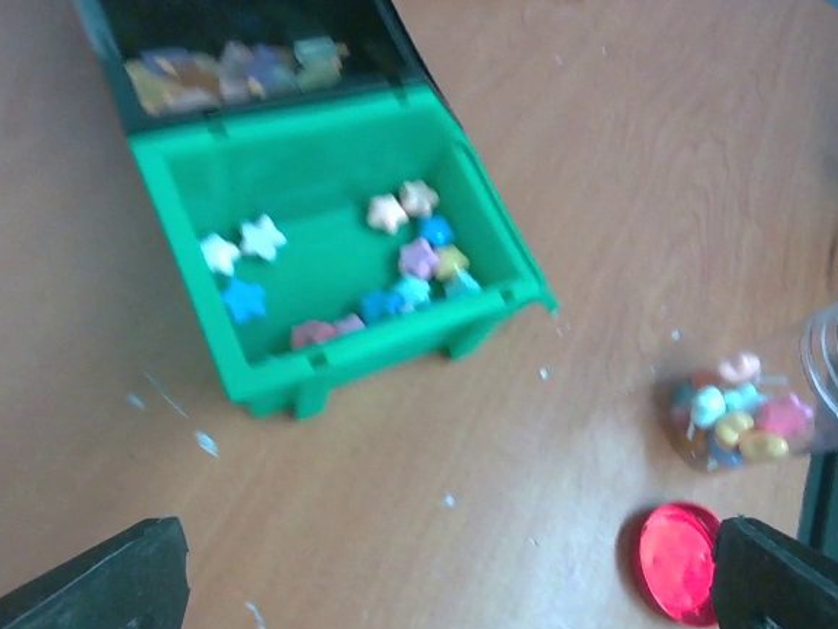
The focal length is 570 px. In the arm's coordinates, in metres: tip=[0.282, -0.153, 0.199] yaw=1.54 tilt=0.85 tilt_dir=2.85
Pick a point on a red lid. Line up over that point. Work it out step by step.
Red lid: pixel (676, 562)
Going straight down, the gripper lands at: (339, 569)
Gap right in the image ~ 0.185 m
Gap up in the image ~ 0.004 m
Image right, in the arm's axes = (cos(yaw), sin(yaw)) = (cos(1.54), sin(1.54)) = (0.031, 1.000)
Image up, in the arm's axes = (-sin(yaw), cos(yaw)) = (-1.000, 0.031)
Move = gap right * image right + gap up * image up = 0.185 * (0.031, 1.000) + 0.004 * (-1.000, 0.031) = (0.002, 0.185) m
New position = tip + move = (0.282, -0.153) + (0.002, 0.185) = (0.284, 0.032) m
Distance to move = sqrt(0.002**2 + 0.185**2) = 0.185 m
Lined up before the move (within 0.02 m)? 0.185 >= 0.02, so no
